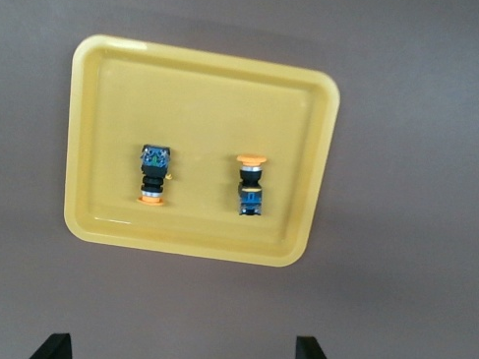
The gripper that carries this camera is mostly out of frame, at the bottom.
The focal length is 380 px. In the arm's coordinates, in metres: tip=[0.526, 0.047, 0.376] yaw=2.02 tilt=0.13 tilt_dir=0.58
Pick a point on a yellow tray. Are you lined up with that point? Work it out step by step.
Yellow tray: pixel (209, 106)
Going straight down, the gripper lands at: (197, 185)
Error right in the picture ≈ 0.017 m
Error up in the picture ≈ 0.105 m
Picture right, in the arm's axes = (cos(yaw), sin(yaw)) = (cos(2.02), sin(2.02)) = (-0.434, 0.901)
Picture up, in the arm's axes = (-sin(yaw), cos(yaw)) = (-0.901, -0.434)
Move = error right × picture right + error up × picture up = 0.017 × (-0.434, 0.901) + 0.105 × (-0.901, -0.434) = (-0.102, -0.030) m
New position = tip + move = (0.526, 0.047) + (-0.102, -0.030) = (0.424, 0.017) m
Length of the move = √((-0.102)² + (-0.030)²) = 0.106 m
Lined up (within 0.02 m)? 0.106 ≥ 0.02, so no
